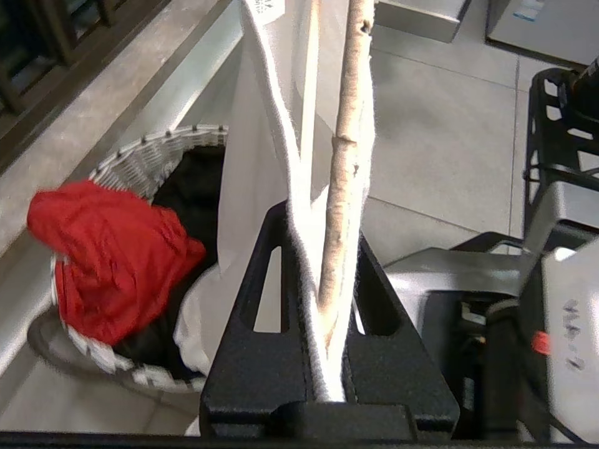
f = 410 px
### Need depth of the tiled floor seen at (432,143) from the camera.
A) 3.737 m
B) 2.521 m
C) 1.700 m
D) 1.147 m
D

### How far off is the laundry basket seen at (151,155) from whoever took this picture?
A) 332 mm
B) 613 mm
B

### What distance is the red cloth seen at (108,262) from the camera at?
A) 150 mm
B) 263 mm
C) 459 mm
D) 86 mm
C

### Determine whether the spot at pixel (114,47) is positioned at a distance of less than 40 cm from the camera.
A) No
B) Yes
A

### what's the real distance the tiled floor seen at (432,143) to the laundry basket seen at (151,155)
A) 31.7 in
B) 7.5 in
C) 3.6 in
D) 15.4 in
A

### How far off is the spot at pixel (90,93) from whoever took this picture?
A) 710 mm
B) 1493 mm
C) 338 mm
A

